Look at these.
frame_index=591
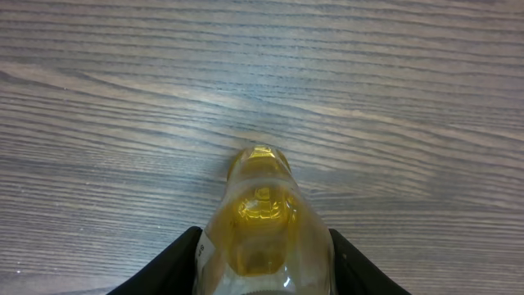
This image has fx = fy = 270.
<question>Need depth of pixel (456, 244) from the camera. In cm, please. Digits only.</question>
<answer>25.2</answer>
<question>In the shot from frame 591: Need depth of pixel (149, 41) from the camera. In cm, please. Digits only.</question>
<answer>21.0</answer>
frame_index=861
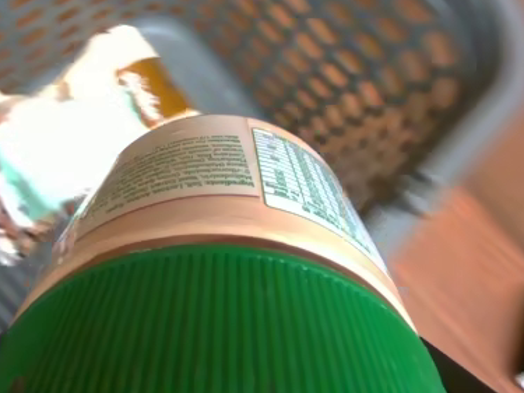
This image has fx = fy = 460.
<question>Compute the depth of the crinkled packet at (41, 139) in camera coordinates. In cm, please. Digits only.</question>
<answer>35.0</answer>
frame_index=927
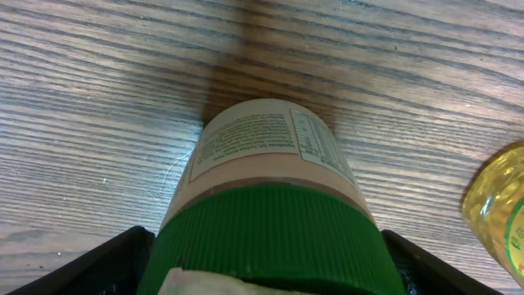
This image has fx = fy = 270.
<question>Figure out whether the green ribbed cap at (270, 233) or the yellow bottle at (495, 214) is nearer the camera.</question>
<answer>green ribbed cap</answer>
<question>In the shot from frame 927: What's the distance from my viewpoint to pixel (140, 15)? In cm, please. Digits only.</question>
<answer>10.0</answer>
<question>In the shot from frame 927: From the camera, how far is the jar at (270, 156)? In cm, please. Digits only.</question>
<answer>8.0</answer>
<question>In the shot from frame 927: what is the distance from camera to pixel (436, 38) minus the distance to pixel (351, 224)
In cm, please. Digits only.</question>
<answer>3.5</answer>
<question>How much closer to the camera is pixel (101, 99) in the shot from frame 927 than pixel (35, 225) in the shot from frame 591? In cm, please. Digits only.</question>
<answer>9.1</answer>
